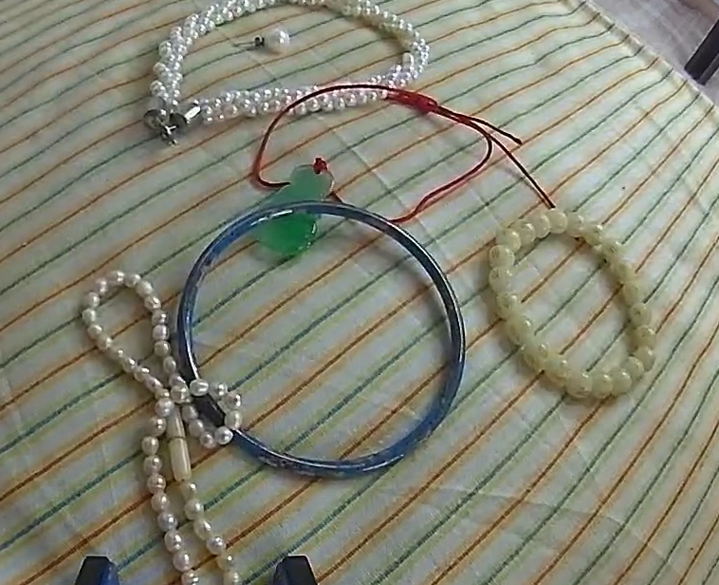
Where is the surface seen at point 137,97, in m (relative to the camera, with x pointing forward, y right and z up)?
(0.167, -0.064, 0.064)

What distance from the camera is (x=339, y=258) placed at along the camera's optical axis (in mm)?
153

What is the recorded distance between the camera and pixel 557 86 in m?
0.226

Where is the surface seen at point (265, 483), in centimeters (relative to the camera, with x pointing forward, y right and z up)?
(12.1, -2.0, -4.1)

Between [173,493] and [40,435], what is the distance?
0.033 meters

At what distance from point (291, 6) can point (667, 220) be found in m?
0.161

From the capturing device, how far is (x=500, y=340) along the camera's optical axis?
0.154 meters

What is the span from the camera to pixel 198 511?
114mm

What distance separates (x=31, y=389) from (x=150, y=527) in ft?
0.141

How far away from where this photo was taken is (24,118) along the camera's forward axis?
15.5cm

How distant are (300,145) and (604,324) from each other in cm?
10.4

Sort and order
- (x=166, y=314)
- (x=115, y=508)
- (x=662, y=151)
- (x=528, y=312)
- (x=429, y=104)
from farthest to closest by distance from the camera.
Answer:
(x=662, y=151) → (x=429, y=104) → (x=528, y=312) → (x=166, y=314) → (x=115, y=508)

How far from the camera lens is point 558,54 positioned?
0.241 meters

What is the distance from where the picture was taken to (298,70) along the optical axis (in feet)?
0.617

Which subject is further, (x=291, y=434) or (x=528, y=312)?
(x=528, y=312)

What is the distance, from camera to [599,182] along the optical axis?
20.1 centimetres

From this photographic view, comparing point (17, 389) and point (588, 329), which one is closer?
point (17, 389)

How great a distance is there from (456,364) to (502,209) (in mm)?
58

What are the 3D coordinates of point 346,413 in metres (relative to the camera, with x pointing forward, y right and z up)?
(0.133, -0.003, -0.028)

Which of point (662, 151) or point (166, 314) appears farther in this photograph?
point (662, 151)

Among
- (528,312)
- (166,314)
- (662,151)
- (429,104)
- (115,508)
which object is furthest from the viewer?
(662,151)

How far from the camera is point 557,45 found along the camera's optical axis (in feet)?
0.807
